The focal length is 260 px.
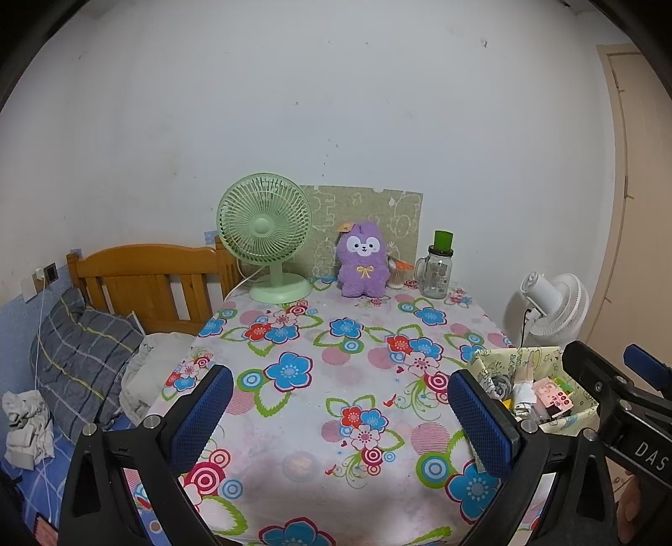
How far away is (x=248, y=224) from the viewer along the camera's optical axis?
0.516 metres

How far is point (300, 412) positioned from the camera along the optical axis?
0.350 m

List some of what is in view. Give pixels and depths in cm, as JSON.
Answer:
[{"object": "flowered table", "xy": [328, 378], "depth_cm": 41.6}, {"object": "wooden headboard", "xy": [147, 282], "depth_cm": 76.8}, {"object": "green lid", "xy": [443, 241], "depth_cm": 64.5}, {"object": "green desk fan", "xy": [269, 235], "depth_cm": 53.3}, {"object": "small cotton-swab pot", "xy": [397, 273], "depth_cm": 73.3}, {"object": "purple plush toy", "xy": [362, 261], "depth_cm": 67.8}]

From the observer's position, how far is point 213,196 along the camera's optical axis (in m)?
0.695

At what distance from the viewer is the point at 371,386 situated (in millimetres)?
402

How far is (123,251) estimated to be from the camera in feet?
2.330

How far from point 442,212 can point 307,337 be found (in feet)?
1.841

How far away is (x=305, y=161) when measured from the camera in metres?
0.670

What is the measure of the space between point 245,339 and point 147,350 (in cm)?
40.8

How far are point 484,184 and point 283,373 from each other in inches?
31.55

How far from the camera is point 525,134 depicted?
0.602 metres

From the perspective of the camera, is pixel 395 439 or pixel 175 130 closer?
pixel 395 439

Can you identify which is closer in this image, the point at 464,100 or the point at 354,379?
the point at 354,379

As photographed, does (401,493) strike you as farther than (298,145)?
No

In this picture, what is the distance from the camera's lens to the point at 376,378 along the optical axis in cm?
41.9

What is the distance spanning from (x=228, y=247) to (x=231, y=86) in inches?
20.61

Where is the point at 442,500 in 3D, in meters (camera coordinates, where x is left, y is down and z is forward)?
(-0.122, 0.244, 0.214)

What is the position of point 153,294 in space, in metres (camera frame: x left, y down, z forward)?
(0.695, 0.004, 0.794)
